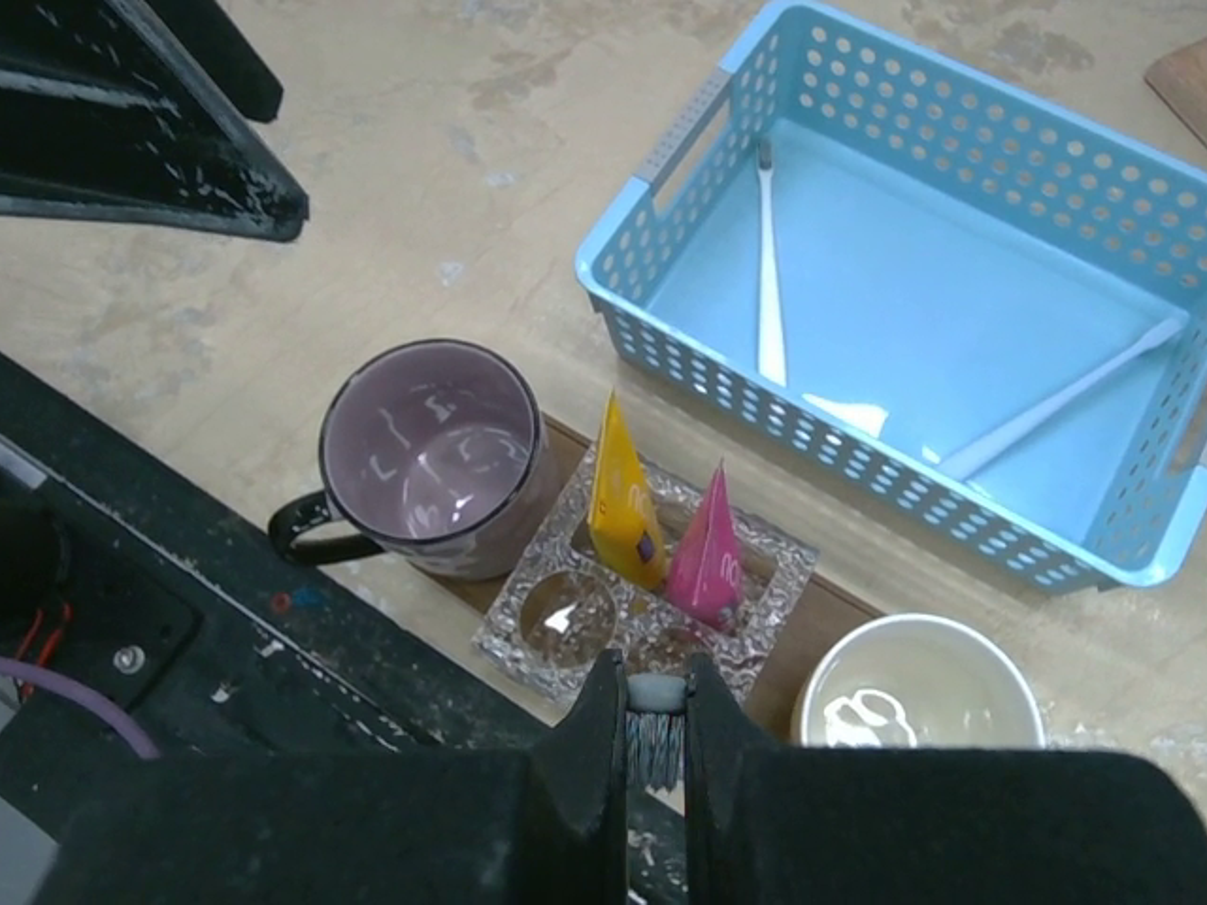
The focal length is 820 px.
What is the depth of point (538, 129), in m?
0.518
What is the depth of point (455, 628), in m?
0.417
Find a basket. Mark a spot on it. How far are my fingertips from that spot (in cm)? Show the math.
Where the fingertips would meet: pixel (659, 665), depth: about 14.6 cm
Basket: pixel (1000, 236), depth: about 47.9 cm
Ahead = object depth - fingertip depth = 47.9 - 14.6 = 33.3 cm
Right of the fingertips: about 19.5 cm
Down from the fingertips: about -16.9 cm
Straight-line distance = sqrt(ahead^2 + right^2 + down^2) = sqrt(33.3^2 + 19.5^2 + (-16.9)^2) = 42.1 cm
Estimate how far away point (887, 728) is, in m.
0.310
